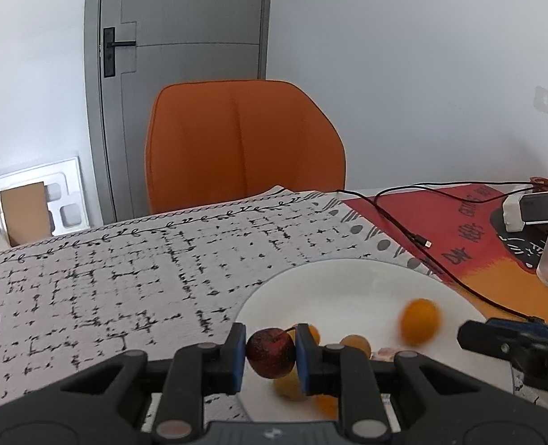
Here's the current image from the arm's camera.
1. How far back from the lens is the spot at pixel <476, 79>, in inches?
26.6
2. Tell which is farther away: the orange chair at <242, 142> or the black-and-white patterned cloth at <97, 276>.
orange chair
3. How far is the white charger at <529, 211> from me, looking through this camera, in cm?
44.9
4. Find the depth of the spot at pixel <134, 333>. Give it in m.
0.241
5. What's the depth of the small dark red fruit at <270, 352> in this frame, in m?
0.121
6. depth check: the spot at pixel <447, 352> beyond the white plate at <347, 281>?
no
